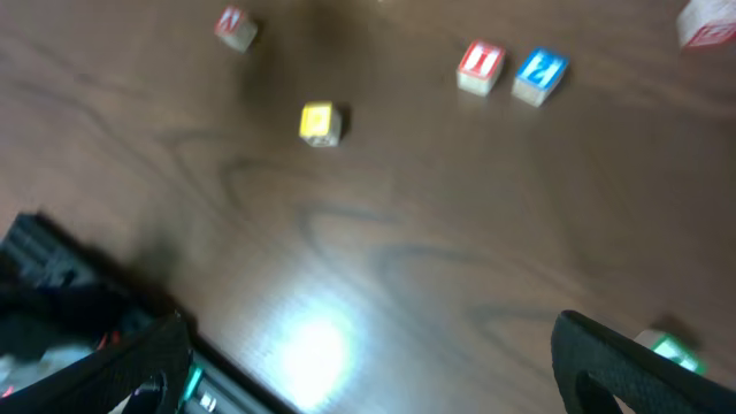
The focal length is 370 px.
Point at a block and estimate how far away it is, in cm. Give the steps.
Position in the image: (545, 64)
Endpoints: (521, 68), (555, 85)
Apparent size = √((555 − 521)² + (85 − 68)²) = 38 px
True size ≈ 3.1 cm
Distance = focal length × true size ÷ apparent size = 370 × 3.1 ÷ 38 = 30.2 cm
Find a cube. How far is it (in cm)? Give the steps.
Position in the image: (320, 127)
Endpoints: (320, 102), (320, 146)
Apparent size = 146 − 102 = 44 px
True size ≈ 4.3 cm
Distance = focal length × true size ÷ apparent size = 370 × 4.3 ÷ 44 = 36.2 cm
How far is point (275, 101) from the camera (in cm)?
42.0
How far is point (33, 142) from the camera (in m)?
0.524
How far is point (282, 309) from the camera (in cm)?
36.6
